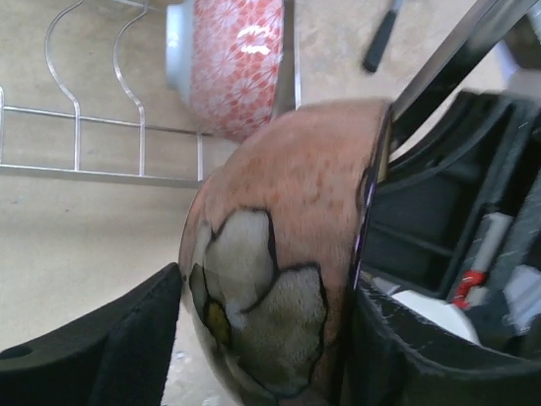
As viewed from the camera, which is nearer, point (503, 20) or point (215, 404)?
point (503, 20)

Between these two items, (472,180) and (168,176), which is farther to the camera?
(168,176)

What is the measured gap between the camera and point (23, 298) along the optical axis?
26.9 centimetres

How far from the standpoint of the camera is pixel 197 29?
22.0 cm

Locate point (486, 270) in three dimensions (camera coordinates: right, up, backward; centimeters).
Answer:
(9.7, -3.0, -18.7)

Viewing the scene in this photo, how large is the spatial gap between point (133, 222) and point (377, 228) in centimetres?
18.3

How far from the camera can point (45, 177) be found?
282 mm

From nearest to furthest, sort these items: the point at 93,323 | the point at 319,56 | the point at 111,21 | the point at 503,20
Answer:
the point at 93,323
the point at 503,20
the point at 111,21
the point at 319,56

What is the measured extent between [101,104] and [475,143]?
24.7 centimetres

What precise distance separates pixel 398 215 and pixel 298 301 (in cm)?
9.5

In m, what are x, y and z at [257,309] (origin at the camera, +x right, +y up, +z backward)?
(-0.004, -0.032, -0.128)

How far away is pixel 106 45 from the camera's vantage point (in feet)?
1.017

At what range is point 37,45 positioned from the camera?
28.8 cm

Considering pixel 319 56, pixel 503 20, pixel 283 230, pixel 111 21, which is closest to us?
pixel 283 230

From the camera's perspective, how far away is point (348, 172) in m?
0.122

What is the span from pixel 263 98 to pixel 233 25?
39 millimetres

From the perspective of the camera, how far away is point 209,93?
8.97 inches

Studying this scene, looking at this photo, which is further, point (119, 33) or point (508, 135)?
point (119, 33)

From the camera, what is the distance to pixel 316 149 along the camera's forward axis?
0.431 feet

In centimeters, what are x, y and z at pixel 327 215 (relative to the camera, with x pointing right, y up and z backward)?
(1.6, -0.3, -12.0)

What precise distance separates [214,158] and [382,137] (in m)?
0.228

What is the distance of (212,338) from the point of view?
0.459 ft
